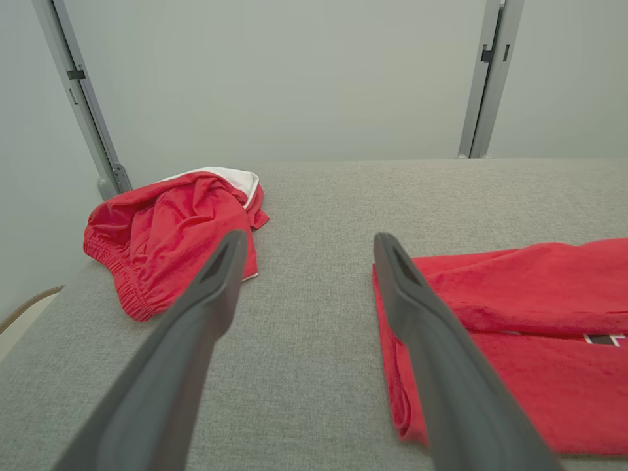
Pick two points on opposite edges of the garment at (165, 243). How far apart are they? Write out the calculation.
Actual size ~ 17.3 cm
Opposite edges: (107, 267), (261, 205)
Apparent size = sqrt((261 - 107)**2 + (267 - 205)**2) = 166 px
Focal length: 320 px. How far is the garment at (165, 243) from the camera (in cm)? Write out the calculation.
Depth = focal length * actual size / apparent size = 320 * 17.3 / 166 = 33.3 cm
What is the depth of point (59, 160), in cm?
69.2
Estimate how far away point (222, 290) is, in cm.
8.1
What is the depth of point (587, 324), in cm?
21.2
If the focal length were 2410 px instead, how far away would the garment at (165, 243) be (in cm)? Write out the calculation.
Depth = focal length * actual size / apparent size = 2410 * 17.3 / 166 = 251.2 cm
